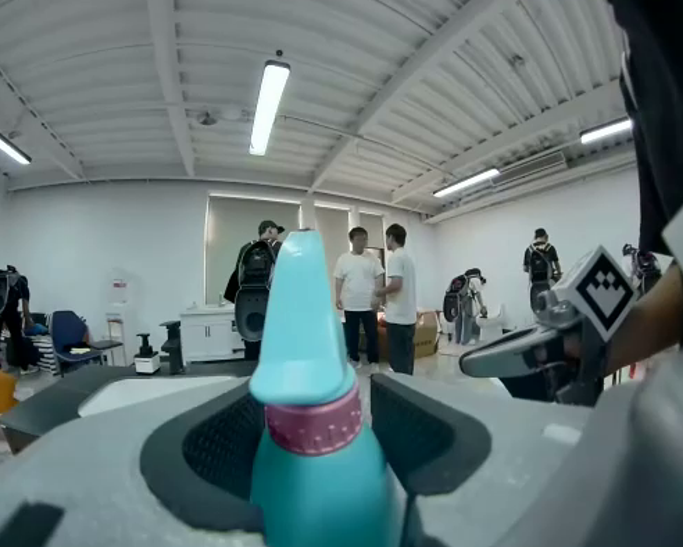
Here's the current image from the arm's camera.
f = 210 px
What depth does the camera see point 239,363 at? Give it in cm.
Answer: 73.6 centimetres
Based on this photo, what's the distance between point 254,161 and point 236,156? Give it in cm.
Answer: 29.3 centimetres
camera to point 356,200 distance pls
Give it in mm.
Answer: 4279 millimetres
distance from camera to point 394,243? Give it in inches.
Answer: 74.0 inches
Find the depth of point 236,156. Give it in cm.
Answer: 260.2 centimetres
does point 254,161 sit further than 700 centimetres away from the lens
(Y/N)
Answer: N
